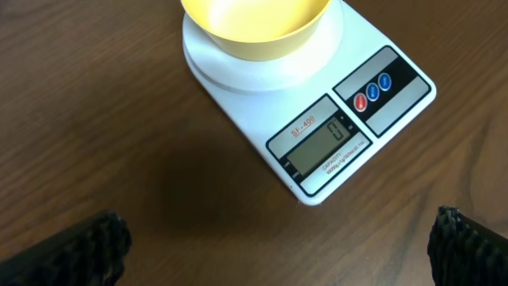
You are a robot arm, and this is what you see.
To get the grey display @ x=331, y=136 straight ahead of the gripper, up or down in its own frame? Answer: Down.
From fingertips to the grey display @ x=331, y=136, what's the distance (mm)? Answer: 170 mm.
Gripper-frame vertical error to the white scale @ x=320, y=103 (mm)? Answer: Down 35 mm.
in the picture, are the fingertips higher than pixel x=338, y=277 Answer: Yes.
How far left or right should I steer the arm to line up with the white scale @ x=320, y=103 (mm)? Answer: Right 32 mm.
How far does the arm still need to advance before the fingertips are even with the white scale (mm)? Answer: 174 mm.
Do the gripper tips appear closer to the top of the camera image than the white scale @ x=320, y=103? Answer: No.
